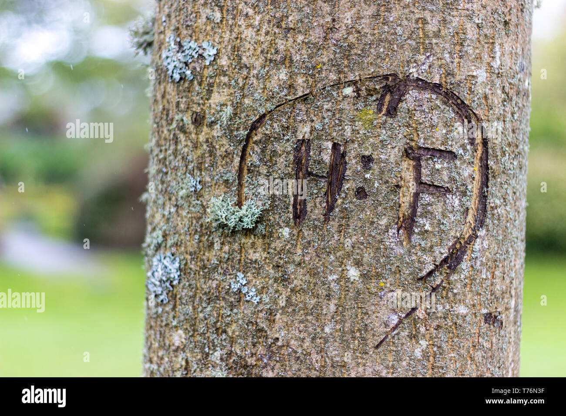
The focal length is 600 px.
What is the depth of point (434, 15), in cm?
37.7
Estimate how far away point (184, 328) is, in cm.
39.9
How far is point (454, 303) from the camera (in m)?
0.378
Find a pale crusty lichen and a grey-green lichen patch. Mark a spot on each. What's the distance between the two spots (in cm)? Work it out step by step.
Pale crusty lichen: pixel (184, 56), depth ≈ 40.2 cm
Grey-green lichen patch: pixel (232, 214), depth ≈ 38.5 cm
Offset across the image ≈ 11.1 cm
Depth offset = 40.2 - 38.5 = 1.7 cm
Total distance = √(offset across the image² + depth offset²) = √(11.1² + 1.7²) = 11.2 cm
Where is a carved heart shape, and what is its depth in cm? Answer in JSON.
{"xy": [371, 178], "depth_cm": 37.7}
